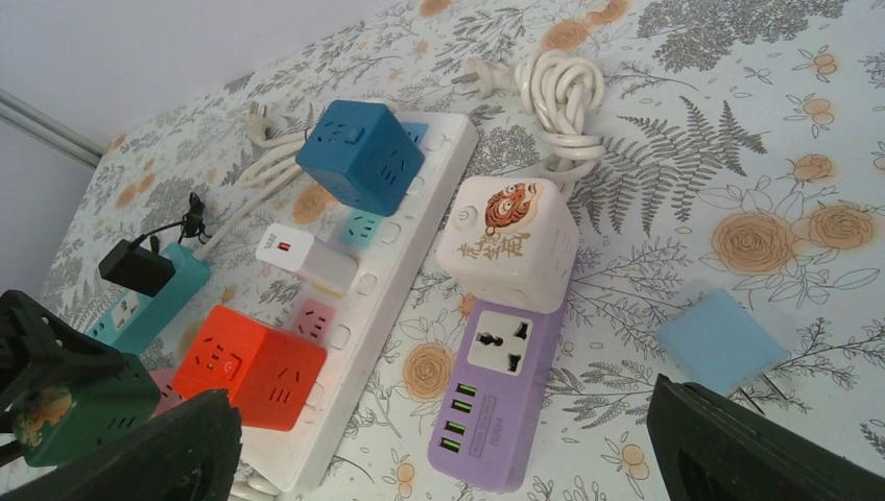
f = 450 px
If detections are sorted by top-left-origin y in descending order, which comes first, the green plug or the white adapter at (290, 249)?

the green plug

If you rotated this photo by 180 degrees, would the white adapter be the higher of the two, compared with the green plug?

no

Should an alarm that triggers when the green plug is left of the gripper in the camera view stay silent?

no

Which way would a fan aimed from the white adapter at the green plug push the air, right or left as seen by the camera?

left

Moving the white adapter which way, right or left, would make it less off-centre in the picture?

right

